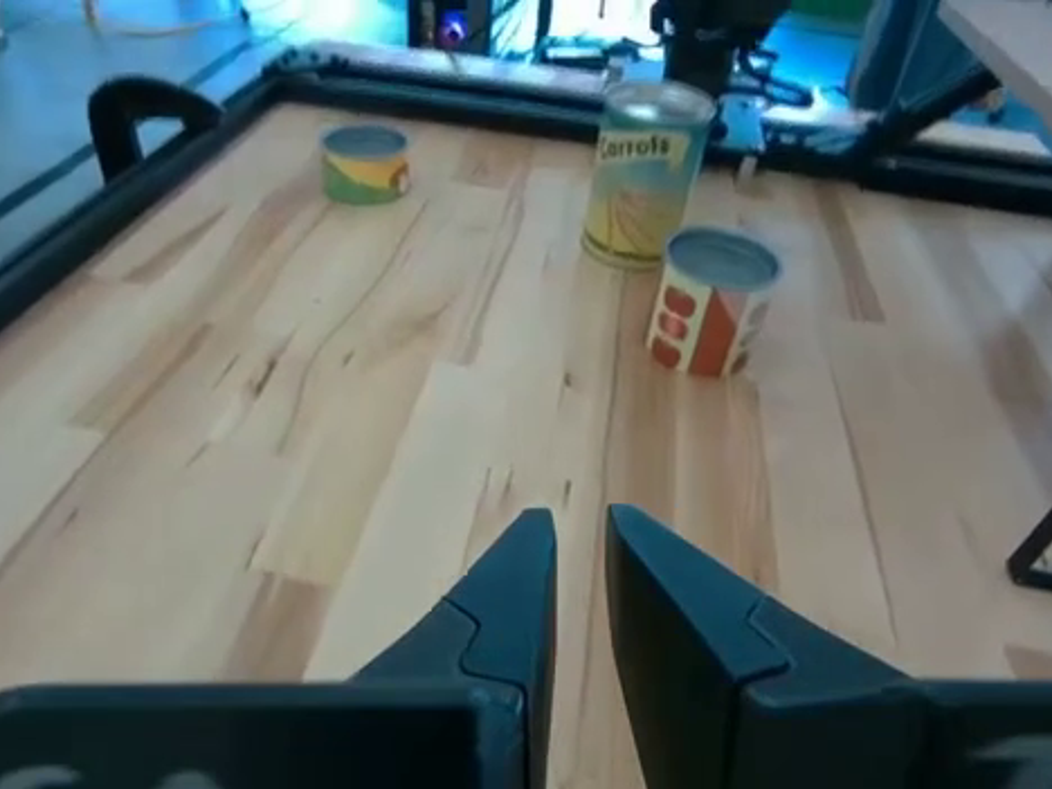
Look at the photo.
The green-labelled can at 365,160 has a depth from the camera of 19.8 inches.
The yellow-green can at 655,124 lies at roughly 16.4 inches from the camera.
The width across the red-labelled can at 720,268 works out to 2.2 inches.
